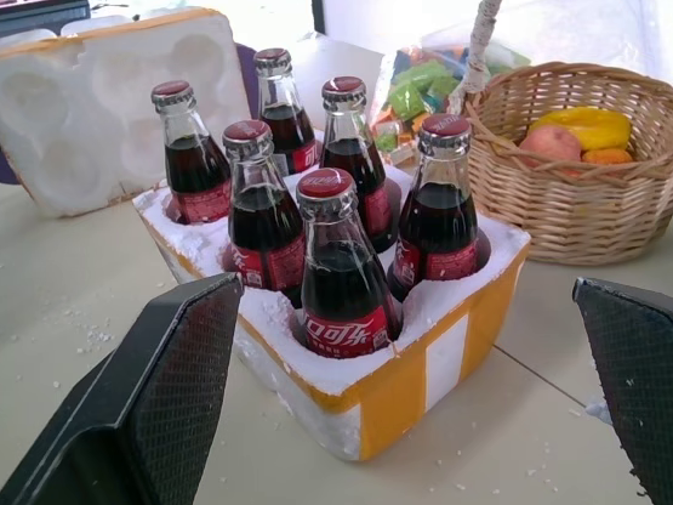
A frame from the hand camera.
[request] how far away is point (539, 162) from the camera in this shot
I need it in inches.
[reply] Close to 14.0 inches.
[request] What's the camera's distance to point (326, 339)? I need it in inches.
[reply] I'd estimate 9.8 inches.
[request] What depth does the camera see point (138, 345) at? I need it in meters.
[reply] Around 0.068 meters.
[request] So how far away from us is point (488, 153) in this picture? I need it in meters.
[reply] It's about 0.386 meters away.
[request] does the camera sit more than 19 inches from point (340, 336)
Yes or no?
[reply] no
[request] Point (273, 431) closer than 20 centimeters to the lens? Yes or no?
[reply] no
